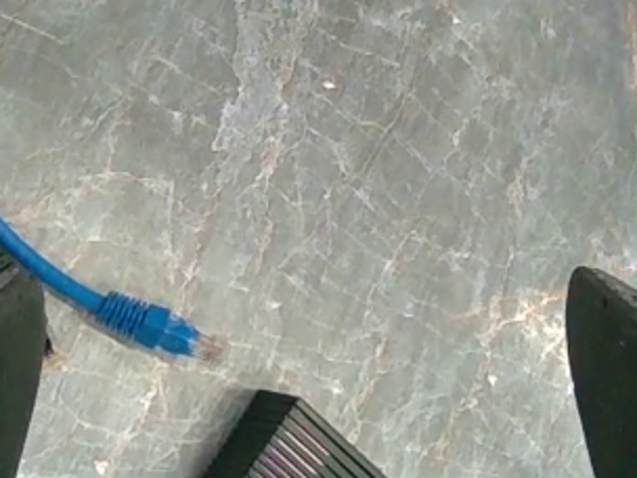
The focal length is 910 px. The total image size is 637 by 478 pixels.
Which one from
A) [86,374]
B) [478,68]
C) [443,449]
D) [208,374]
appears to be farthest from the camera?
[478,68]

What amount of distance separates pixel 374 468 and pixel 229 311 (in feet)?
0.251

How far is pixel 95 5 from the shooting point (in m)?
0.315

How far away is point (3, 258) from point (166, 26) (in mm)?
106

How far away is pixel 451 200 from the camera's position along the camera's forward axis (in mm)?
397

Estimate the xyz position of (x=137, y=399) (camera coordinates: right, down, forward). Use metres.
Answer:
(-0.062, 0.054, 0.313)

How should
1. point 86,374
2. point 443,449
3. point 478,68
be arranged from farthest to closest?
point 478,68 > point 443,449 > point 86,374

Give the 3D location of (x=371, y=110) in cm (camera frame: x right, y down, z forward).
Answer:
(2.2, -5.4, 37.8)

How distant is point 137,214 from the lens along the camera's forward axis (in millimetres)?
318

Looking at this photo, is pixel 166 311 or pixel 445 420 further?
pixel 445 420

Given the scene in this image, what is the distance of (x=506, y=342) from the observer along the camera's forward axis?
16.05 inches

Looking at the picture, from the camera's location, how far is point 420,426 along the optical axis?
378mm

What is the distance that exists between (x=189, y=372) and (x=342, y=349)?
2.59 inches

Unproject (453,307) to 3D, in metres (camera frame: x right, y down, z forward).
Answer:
(0.058, 0.029, 0.393)

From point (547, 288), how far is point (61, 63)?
0.243 m

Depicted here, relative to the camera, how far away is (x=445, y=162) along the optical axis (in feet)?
1.302

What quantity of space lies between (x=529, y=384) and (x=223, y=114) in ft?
0.614

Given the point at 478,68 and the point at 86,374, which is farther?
the point at 478,68

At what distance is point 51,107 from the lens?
303 millimetres

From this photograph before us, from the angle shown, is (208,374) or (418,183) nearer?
(208,374)

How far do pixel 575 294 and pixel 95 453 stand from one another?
0.670ft

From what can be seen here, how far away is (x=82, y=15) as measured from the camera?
312 mm

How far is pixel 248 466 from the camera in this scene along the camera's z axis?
308mm
